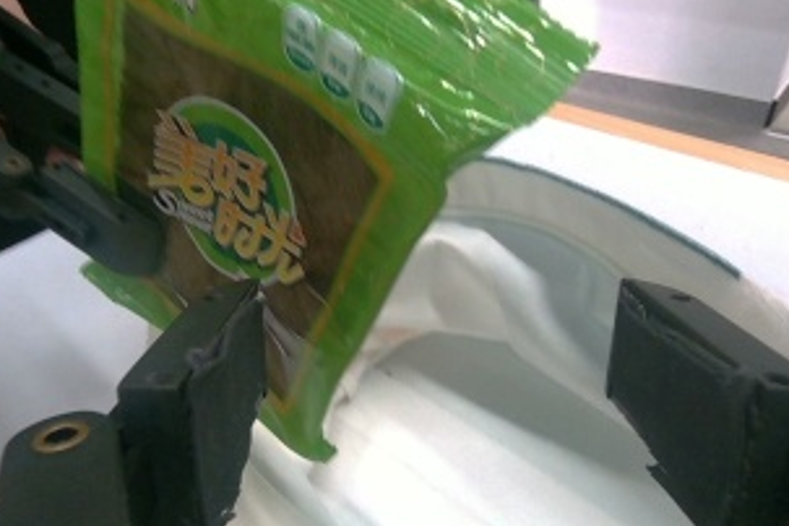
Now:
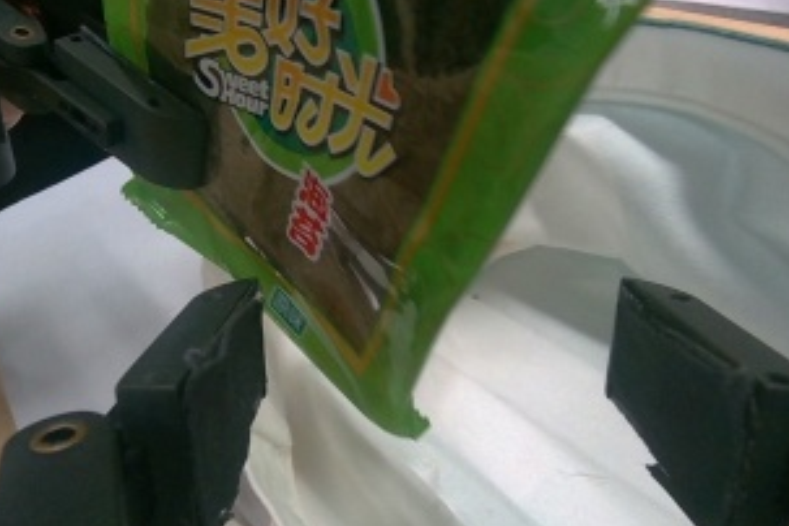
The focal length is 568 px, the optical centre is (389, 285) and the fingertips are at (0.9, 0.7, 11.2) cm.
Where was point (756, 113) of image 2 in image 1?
[591, 240]
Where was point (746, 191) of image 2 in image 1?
[592, 295]
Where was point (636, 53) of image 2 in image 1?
[504, 184]
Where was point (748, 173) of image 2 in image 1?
[593, 282]
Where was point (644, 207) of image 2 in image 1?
[517, 306]
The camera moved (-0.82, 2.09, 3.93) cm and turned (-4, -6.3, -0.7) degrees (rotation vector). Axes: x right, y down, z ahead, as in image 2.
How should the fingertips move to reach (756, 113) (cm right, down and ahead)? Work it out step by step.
Match in image 1: (591, 240)
Lens distortion: small
With the camera's turn undone = (591, 240) rotated by (4, 6.3, 0.7) degrees = (667, 200)
Shift in x = 667 - 756 = -89 px
Pixels from centre = 667 - 389 = 278 px
Depth = (focal length × move right - pixels from centre × move ahead) / shift = (568 × (-0.82) - 278 × 3.93) / (-89) = (-465.76 - 1092.54) / (-89) = -1558.3 / (-89) = 17.5 cm
Right of the camera = (x - centre x) × depth / focal length = (756 - 389) × 17.5 / 568 = 11.3 cm
Down from the camera = (y - centre y) × depth / focal length = (113 - 285) × 17.5 / 568 = -5.3 cm
From the fingertips = (right, down, depth) - fingertips = (11.3, -5.3, 17.5) - (0.9, 0.7, 11.2) = (10.4, -6.0, 6.3) cm
Between the fingers? no
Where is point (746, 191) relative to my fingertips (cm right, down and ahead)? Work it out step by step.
Match in image 1: (592, 295)
Lens distortion: small
With the camera's turn undone = (592, 295) rotated by (4, 6.3, 0.7) degrees = (666, 258)
Shift in x = 666 - 746 = -80 px
Pixels from centre = 666 - 389 = 277 px
Depth = (focal length × move right - pixels from centre × move ahead) / shift = (568 × (-0.82) - 277 × 3.93) / (-80) = (-465.76 - 1088.61) / (-80) = -1554.37 / (-80) = 19.4 cm
Right of the camera ≈ 12.3 cm
Down from the camera ≈ -3.3 cm
From the fingertips = (right, down, depth) - fingertips = (12.3, -3.3, 19.4) - (0.9, 0.7, 11.2) = (11.4, -4.0, 8.2) cm
Between the fingers? no
